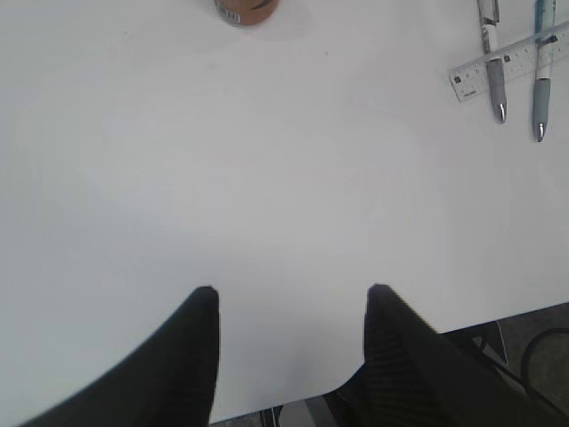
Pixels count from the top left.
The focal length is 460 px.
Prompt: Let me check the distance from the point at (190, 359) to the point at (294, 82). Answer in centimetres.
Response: about 33.5 cm

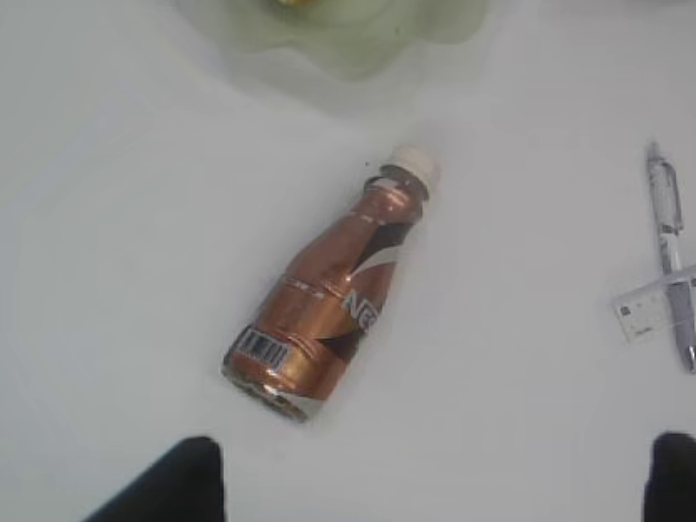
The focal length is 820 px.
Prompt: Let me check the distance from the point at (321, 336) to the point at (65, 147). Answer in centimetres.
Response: about 19.9 cm

